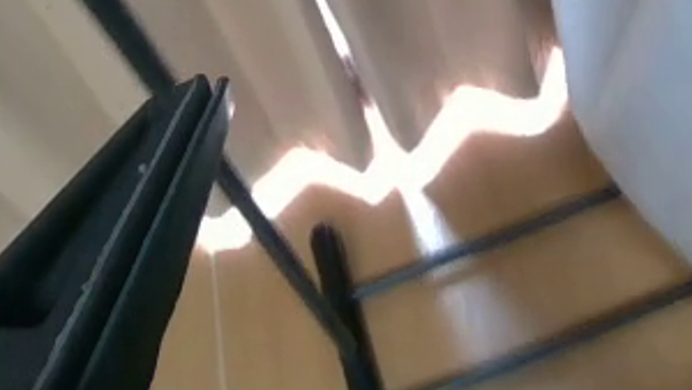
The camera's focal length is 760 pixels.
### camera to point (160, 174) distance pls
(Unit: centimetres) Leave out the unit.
13.3

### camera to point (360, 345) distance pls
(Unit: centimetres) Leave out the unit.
88.8

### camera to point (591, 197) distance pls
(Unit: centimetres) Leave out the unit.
89.9

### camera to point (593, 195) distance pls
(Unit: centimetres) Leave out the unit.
90.2

